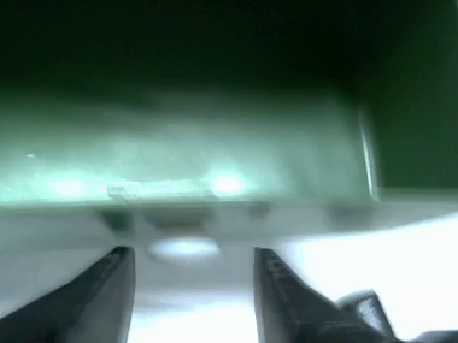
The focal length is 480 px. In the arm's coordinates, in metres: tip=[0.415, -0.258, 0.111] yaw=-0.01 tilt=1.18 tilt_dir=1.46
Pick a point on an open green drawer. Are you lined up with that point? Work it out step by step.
Open green drawer: pixel (135, 142)
Where the gripper would land if lowered straight down: (192, 258)
Offset right in the picture ≈ -0.018 m
Offset up in the picture ≈ 0.054 m
Picture right, in the arm's axes = (cos(yaw), sin(yaw)) = (cos(-0.01), sin(-0.01)) = (1.000, -0.010)
Picture up, in the arm's axes = (-sin(yaw), cos(yaw)) = (0.010, 1.000)
Move = offset right * picture right + offset up * picture up = -0.018 * (1.000, -0.010) + 0.054 * (0.010, 1.000) = (-0.017, 0.054) m
Goal = tip + move = (0.415, -0.258) + (-0.017, 0.054) = (0.398, -0.204) m
Distance to move = sqrt((-0.017)^2 + 0.054^2) = 0.057 m
Lined up (within 0.02 m)? 0.057 >= 0.02, so no
